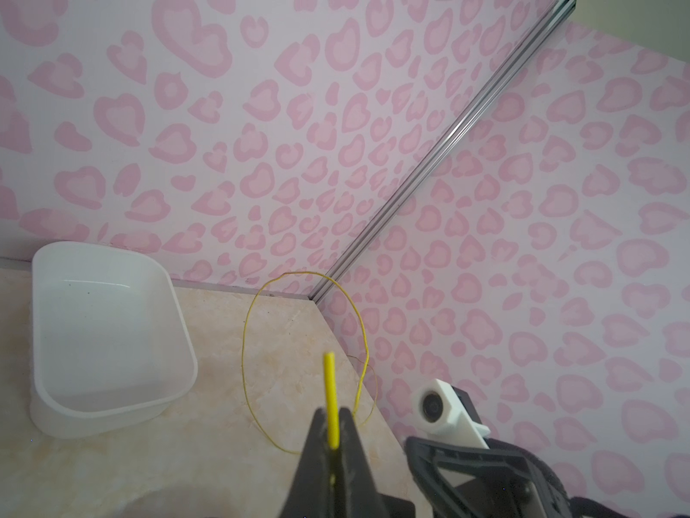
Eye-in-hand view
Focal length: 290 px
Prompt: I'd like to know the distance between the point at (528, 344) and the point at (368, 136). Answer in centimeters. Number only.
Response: 55.8

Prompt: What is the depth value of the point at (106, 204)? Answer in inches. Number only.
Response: 16.6

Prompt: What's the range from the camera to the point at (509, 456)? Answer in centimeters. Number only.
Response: 16.8

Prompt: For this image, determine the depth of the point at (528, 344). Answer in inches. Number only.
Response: 26.1

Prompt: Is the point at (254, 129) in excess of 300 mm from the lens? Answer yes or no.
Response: Yes.

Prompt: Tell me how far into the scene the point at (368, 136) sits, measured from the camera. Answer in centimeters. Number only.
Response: 65.1

